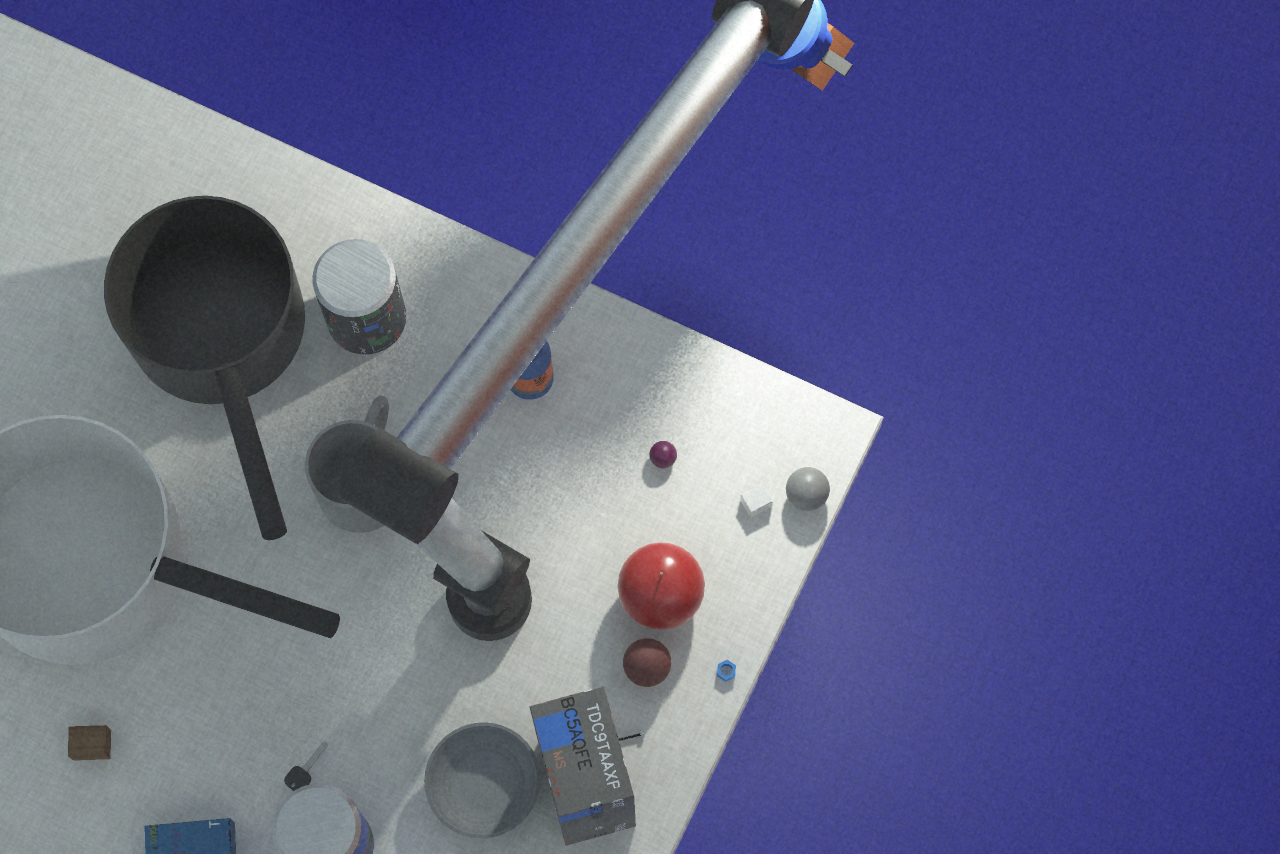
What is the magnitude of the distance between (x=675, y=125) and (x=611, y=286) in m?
1.327

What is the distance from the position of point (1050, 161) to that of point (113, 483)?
146.9 cm

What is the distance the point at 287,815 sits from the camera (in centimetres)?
210.7

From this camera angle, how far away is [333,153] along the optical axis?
3.305m

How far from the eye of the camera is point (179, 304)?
92.81 inches

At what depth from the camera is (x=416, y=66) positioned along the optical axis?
131.58 inches

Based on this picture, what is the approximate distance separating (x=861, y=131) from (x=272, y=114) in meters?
0.770

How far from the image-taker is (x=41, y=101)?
7.956 ft

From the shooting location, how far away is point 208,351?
7.687ft

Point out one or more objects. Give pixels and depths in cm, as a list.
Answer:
- ball [807, 489]: 226.3 cm

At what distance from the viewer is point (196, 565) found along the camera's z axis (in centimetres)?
228.6

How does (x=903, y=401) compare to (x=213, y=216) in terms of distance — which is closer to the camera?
(x=213, y=216)

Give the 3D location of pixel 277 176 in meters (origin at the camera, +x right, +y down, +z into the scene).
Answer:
(-0.343, -0.237, 2.400)

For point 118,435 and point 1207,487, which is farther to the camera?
point 1207,487

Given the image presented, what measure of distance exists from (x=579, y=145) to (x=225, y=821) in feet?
4.434

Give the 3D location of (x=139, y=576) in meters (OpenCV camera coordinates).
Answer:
(-0.449, 0.134, 2.279)

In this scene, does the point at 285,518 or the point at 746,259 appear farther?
the point at 746,259

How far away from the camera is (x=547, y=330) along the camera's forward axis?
1.825 meters
